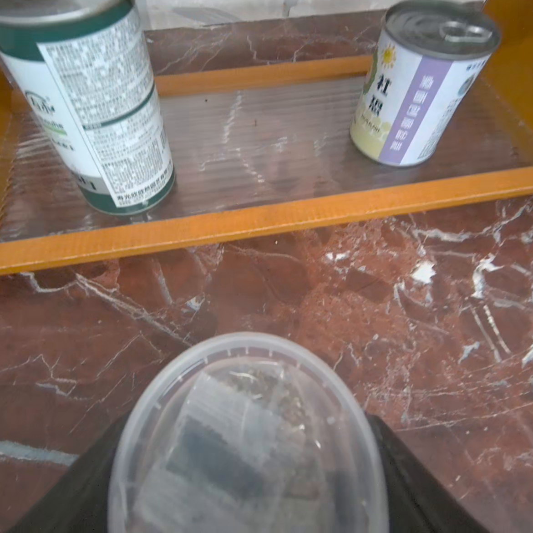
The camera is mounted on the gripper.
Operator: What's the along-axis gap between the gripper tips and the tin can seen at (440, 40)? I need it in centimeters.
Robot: 17.4 centimeters
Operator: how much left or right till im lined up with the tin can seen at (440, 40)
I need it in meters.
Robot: 0.126 meters to the right
